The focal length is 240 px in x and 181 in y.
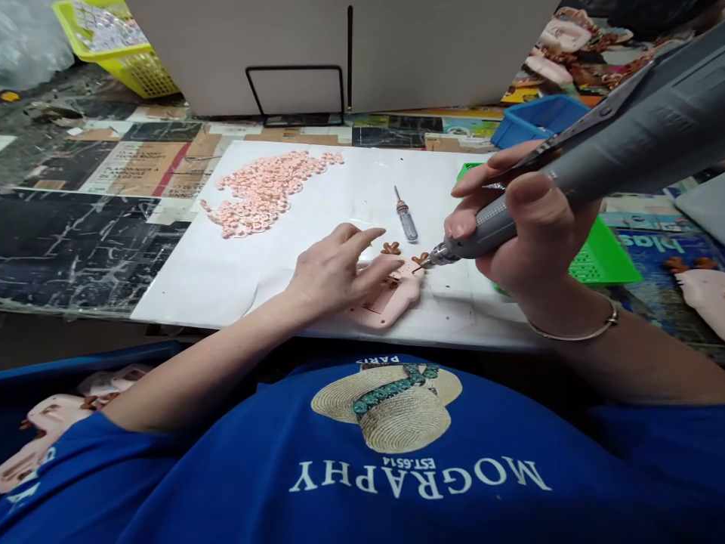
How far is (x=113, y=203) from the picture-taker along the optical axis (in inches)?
13.32

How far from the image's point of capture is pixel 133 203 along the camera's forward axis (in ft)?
1.111

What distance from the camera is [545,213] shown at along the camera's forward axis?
11.3 centimetres

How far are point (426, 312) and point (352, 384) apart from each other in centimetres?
12.9

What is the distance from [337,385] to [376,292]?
0.414 ft

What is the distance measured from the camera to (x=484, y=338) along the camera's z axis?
27.2 centimetres

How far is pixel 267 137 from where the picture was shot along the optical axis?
0.411 metres

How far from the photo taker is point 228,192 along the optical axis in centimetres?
34.8

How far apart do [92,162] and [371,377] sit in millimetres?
604

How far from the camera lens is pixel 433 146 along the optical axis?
41.9 centimetres

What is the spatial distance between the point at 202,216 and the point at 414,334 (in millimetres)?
351

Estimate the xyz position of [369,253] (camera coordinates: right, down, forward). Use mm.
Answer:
(9, -31, 311)

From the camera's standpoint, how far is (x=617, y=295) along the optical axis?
307 millimetres

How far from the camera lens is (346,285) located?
0.694 feet

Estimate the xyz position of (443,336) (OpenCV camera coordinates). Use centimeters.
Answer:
(9.0, 9.6, 27.0)

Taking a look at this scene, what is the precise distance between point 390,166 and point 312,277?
308 millimetres

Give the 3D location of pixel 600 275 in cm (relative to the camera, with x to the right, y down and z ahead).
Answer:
(29.2, 0.6, 30.5)

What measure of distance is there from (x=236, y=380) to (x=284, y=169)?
37.5cm
